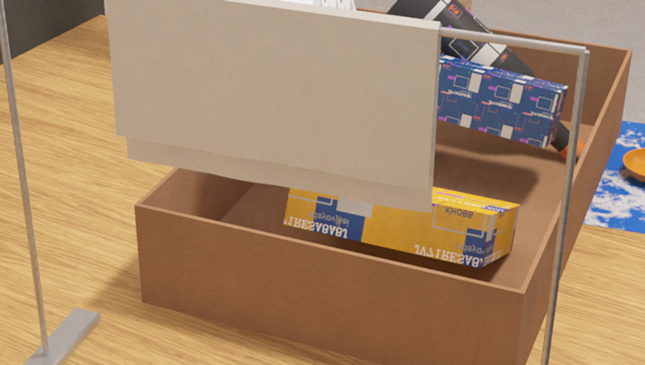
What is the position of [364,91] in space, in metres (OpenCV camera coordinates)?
(0.032, -0.068, 0.879)

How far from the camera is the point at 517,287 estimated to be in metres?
1.26

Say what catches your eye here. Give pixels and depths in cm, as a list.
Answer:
- box [499,101]: 137.6 cm

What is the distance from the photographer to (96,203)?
1417mm

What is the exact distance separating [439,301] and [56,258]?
46.4 cm

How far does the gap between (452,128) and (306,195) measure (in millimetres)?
427

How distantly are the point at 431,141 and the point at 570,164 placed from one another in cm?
10.8

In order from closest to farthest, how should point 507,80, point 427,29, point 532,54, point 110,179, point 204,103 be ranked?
1. point 427,29
2. point 204,103
3. point 507,80
4. point 110,179
5. point 532,54

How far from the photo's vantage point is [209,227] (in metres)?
1.16

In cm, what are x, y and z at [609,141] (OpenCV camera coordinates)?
(36.5, -5.2, 148.8)

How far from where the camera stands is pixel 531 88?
4.462 feet

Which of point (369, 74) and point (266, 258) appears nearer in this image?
point (369, 74)

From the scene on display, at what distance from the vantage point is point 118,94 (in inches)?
37.64

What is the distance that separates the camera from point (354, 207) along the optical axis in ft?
3.95

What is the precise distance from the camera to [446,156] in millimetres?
1521

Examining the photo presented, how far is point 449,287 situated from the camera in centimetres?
107.8

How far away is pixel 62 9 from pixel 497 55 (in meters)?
0.75

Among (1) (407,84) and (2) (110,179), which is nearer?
(1) (407,84)
